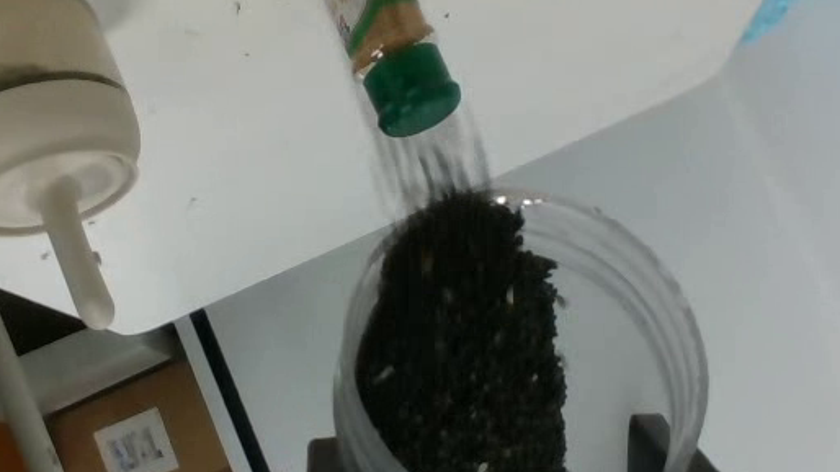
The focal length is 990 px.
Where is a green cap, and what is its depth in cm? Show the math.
Location: (414, 92)
Endpoints: (397, 51), (427, 128)
Apparent size = √((427 - 397)² + (128 - 51)²) = 83 px
Actual size ≈ 3.5 cm
Distance from the camera = focal length · actual size / apparent size = 990 · 3.5 / 83 = 41.7 cm
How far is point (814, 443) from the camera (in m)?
1.047
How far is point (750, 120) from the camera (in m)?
1.037
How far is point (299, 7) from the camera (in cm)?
49.0
